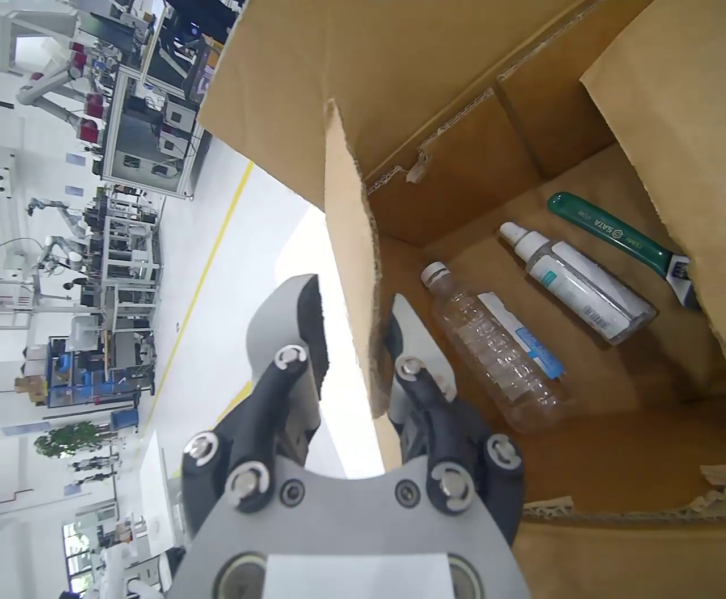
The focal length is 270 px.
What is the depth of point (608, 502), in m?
0.128
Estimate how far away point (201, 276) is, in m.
2.849
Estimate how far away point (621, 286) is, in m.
0.196
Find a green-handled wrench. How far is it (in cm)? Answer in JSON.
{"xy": [619, 237], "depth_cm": 20.9}
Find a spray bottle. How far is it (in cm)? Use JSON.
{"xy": [577, 289], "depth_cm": 21.2}
